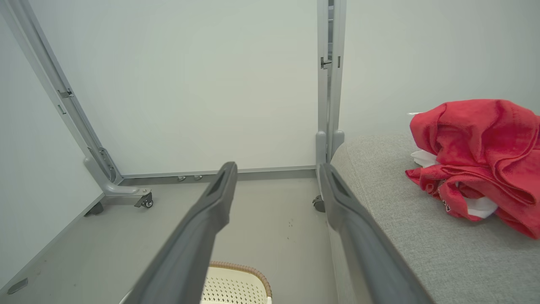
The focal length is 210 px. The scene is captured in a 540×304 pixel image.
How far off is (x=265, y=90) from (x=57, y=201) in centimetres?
83.1

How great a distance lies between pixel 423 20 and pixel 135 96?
1008 mm

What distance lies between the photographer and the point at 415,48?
0.632 metres

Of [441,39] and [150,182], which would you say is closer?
[441,39]

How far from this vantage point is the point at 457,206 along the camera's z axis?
0.245 meters

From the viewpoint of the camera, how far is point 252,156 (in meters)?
0.883

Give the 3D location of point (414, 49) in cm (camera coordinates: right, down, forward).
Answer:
(45.4, -31.8, 63.4)

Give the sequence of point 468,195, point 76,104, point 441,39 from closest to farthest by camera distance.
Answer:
1. point 468,195
2. point 441,39
3. point 76,104

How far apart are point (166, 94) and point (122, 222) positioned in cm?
54.9

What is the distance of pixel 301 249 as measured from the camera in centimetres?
63.5

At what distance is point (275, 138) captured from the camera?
0.834 m

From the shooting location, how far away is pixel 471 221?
0.828 ft

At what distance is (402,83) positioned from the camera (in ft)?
2.257

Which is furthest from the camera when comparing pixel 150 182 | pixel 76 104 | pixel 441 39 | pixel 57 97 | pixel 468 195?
pixel 150 182

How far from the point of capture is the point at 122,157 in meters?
0.938

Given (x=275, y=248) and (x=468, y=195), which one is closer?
(x=468, y=195)

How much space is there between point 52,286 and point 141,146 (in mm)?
554

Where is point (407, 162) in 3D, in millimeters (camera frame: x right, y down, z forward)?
(256, 21, 379)

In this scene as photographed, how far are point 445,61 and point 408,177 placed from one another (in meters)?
0.553

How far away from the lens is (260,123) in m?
0.806

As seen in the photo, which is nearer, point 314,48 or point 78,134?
point 314,48

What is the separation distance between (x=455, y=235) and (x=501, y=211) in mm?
59

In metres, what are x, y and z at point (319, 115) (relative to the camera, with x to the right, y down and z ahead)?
(0.189, -0.133, 0.771)
